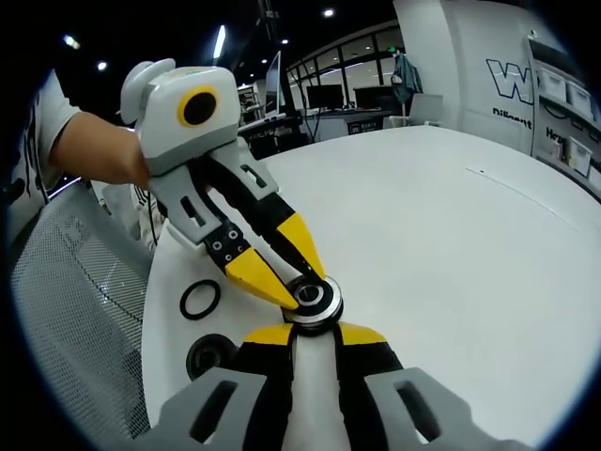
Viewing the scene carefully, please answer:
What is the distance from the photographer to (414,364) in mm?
86

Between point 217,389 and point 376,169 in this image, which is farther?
point 376,169

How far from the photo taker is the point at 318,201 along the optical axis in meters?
0.267

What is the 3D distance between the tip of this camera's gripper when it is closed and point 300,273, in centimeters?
4.9

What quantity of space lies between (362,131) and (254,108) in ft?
9.331

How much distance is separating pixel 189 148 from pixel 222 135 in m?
0.024

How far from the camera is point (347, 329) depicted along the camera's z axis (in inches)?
3.71

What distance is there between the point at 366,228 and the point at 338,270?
2.47 inches

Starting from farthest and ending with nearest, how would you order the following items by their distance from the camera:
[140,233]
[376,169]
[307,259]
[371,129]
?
[371,129] → [140,233] → [376,169] → [307,259]

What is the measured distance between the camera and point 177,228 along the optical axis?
0.323ft

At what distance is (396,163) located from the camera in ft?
1.140

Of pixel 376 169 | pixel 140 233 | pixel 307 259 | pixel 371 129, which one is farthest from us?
pixel 371 129

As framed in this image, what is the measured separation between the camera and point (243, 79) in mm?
3908

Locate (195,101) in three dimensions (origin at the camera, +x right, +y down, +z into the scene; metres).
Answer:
(-0.059, -0.067, 0.073)

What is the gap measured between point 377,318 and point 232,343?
97 millimetres

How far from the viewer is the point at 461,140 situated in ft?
1.687

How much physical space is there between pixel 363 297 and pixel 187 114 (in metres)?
0.160

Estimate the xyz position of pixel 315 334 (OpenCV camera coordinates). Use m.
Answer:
(0.003, 0.068, 0.118)

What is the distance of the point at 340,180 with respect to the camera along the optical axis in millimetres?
315

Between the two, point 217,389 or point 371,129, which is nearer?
point 217,389

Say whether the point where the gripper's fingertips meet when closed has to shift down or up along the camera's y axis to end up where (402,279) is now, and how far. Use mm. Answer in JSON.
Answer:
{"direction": "up", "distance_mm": 24}

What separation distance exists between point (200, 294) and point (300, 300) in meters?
0.108

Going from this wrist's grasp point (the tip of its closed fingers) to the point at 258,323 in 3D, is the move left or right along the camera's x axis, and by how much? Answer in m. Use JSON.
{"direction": "left", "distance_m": 0.042}

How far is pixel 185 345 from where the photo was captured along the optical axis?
11.7 cm

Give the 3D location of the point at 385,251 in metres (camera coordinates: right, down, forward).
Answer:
(0.067, 0.018, 0.169)

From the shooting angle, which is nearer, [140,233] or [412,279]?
[412,279]

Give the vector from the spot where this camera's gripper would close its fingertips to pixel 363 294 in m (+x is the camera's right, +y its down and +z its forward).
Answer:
(0.035, -0.015, 0.012)
